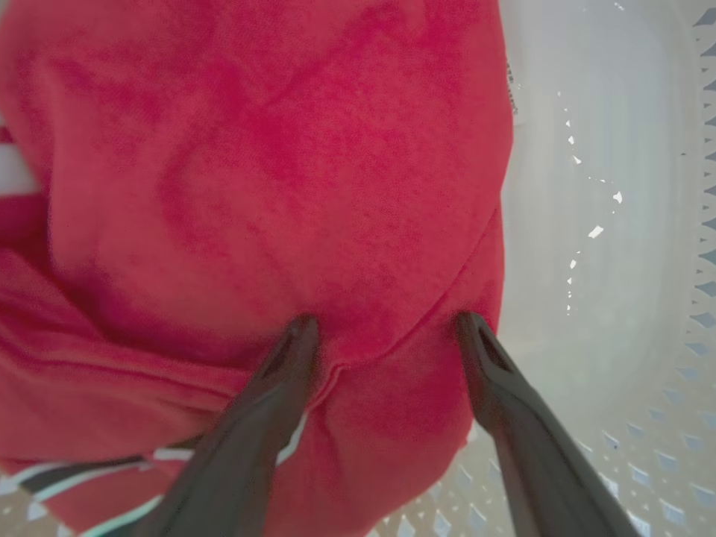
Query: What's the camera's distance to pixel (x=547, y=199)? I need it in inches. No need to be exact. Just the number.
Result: 6
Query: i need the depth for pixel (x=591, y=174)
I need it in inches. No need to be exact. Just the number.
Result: 6
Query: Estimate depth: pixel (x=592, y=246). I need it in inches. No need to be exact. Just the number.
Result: 6
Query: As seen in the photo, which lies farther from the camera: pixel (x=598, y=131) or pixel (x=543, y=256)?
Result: pixel (x=543, y=256)
